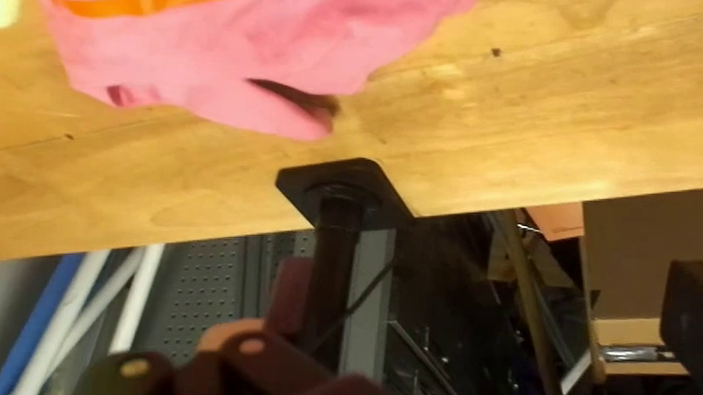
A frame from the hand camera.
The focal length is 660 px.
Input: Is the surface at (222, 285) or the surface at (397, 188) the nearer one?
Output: The surface at (397, 188).
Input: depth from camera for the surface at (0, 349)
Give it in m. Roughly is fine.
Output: Around 1.37 meters.
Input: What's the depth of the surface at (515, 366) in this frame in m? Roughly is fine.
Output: Around 2.42 meters.
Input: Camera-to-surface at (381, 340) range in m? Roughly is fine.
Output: Around 1.18 meters.
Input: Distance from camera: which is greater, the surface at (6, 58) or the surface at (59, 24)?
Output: The surface at (6, 58).
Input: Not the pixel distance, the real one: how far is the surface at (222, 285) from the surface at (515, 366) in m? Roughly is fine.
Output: Around 1.57 meters.
